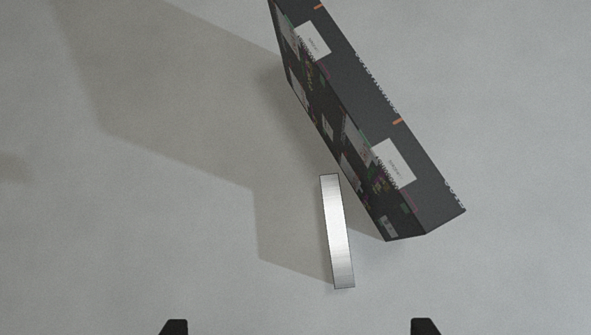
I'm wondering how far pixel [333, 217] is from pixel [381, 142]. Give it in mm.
88mm

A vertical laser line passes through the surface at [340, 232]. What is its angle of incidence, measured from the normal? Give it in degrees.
0°

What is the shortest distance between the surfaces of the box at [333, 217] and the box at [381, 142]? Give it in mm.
8mm

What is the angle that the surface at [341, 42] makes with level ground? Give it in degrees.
0°

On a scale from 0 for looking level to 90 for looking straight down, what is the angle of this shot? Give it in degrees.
75°

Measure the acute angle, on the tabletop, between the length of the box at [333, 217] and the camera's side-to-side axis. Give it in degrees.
83°

